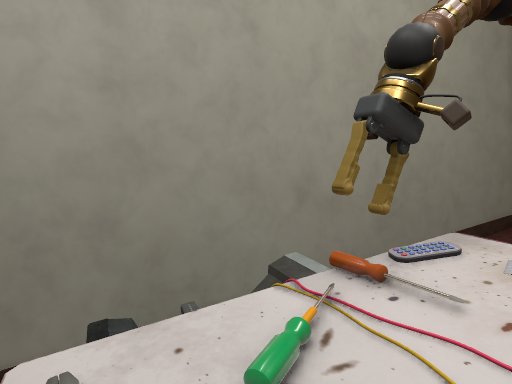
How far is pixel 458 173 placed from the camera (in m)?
2.46

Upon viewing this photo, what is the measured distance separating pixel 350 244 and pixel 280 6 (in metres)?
1.38

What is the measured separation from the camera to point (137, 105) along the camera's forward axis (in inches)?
61.96

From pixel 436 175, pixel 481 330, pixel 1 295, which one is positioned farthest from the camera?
pixel 436 175

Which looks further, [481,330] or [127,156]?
[127,156]

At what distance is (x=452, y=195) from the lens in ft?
8.05

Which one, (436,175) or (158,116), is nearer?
(158,116)

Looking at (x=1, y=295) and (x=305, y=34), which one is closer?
(x=1, y=295)

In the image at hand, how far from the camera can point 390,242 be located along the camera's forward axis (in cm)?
226.2

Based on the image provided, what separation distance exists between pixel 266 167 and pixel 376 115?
1.43 metres

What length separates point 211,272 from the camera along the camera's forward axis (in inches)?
70.43

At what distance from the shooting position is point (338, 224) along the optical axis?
6.832 feet

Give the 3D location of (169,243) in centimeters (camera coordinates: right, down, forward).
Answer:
(-41.5, 24.7, 168.9)

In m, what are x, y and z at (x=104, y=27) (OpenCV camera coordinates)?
(-0.642, -0.697, 1.492)

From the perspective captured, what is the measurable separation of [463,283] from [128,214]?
1.47 metres

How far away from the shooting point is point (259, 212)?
1866 millimetres

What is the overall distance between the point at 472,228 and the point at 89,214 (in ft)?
8.27

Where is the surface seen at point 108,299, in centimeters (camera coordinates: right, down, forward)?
(-67.0, 48.8, 160.0)

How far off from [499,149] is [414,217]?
3.101ft

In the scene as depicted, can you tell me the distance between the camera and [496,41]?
2491 mm

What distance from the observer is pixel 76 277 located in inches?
60.57

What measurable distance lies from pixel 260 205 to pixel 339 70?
2.909 feet

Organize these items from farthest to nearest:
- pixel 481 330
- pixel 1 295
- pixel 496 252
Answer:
pixel 1 295
pixel 496 252
pixel 481 330
